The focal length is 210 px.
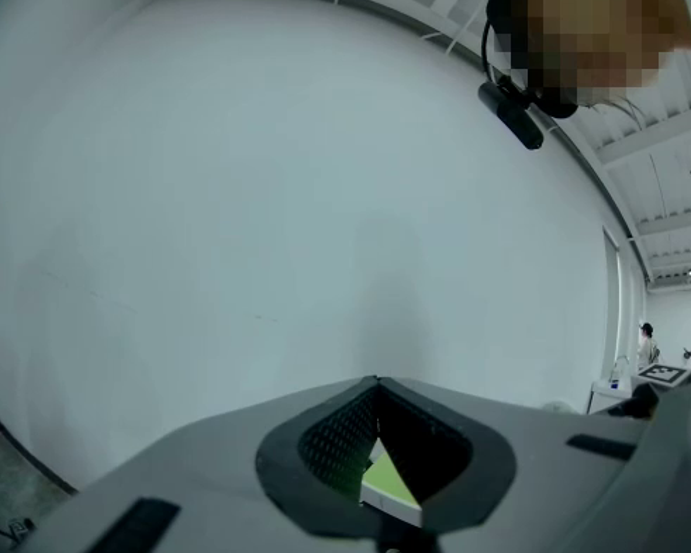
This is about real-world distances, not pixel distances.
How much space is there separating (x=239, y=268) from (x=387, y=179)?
0.514 m

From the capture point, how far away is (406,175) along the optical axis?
66.1 cm

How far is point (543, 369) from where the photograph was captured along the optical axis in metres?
0.714

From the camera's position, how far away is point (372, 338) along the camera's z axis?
0.573 metres

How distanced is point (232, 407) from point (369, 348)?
1.294 feet

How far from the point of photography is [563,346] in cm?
76.8

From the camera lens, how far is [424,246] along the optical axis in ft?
2.107

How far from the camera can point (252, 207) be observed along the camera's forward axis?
1.801 ft

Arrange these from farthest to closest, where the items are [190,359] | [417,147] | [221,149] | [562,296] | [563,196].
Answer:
[563,196] > [562,296] > [417,147] > [221,149] > [190,359]

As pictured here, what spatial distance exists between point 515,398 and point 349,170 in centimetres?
111.0

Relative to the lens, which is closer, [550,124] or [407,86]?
[407,86]

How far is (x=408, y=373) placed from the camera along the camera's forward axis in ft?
1.903

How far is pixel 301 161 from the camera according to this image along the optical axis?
1.943ft

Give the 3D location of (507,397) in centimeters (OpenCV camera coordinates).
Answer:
(64.0, 50.8, 64.9)

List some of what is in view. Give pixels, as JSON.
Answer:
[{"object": "green book", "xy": [391, 483]}]

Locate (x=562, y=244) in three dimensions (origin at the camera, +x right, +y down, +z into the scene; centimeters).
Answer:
(124.4, -18.5, 85.0)

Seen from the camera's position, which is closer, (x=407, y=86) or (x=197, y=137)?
(x=197, y=137)

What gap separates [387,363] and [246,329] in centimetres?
38.6
